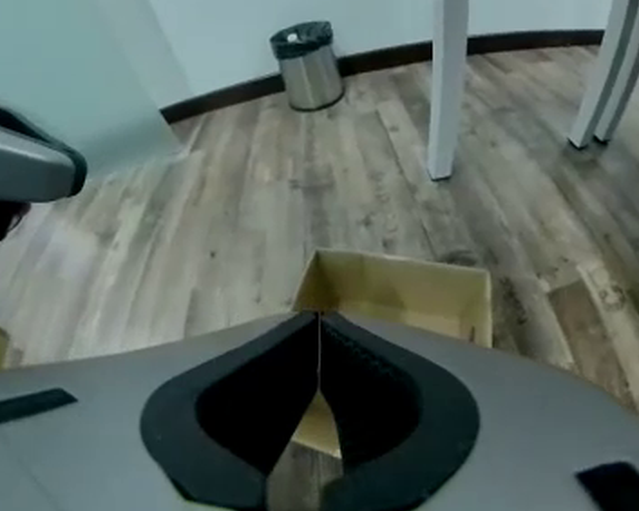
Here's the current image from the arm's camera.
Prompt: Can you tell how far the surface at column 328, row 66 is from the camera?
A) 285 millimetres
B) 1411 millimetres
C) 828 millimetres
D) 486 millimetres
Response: C) 828 millimetres

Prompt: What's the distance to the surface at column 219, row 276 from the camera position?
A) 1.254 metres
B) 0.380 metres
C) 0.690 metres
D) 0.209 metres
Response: C) 0.690 metres

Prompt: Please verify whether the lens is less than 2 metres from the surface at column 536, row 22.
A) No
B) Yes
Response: B) Yes

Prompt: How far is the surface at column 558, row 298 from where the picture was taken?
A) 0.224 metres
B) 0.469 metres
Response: B) 0.469 metres

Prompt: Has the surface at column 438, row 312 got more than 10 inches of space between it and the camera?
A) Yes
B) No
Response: A) Yes

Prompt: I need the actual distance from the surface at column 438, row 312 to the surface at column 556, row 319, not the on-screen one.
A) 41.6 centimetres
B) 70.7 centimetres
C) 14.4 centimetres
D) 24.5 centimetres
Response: D) 24.5 centimetres

